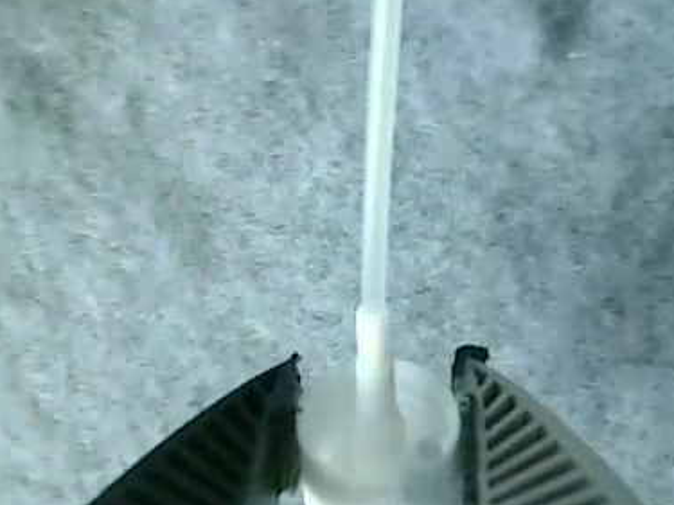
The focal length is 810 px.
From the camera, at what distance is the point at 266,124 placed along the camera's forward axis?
15.3cm

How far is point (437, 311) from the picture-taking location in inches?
6.28

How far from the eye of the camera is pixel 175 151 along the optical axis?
159mm

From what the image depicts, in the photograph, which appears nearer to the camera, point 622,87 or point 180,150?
point 622,87

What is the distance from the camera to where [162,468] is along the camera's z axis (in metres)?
0.104

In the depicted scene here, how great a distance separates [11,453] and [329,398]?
11.7 centimetres

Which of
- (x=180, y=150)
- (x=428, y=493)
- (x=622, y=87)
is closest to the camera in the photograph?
(x=428, y=493)

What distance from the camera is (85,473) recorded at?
0.651 feet

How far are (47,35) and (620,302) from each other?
0.119 metres

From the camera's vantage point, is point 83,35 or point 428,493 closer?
point 428,493

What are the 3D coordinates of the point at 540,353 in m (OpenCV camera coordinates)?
(0.040, 0.020, 0.158)

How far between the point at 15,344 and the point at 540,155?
12.4cm

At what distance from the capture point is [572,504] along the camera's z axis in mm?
94

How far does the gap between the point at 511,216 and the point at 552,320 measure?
0.074ft

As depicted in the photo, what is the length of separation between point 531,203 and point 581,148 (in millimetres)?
13

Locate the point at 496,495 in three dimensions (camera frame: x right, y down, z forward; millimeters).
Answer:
(20, 30, 98)

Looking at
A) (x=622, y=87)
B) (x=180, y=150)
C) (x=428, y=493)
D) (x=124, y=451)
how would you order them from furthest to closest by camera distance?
(x=124, y=451) → (x=180, y=150) → (x=622, y=87) → (x=428, y=493)

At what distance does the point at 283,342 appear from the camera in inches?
6.71

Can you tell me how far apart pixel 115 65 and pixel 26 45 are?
0.72 inches

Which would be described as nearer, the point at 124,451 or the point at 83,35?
the point at 83,35

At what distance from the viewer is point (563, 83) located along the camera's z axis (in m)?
0.138

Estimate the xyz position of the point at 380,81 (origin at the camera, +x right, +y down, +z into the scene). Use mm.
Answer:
(8, -30, 143)

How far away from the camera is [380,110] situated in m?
0.144
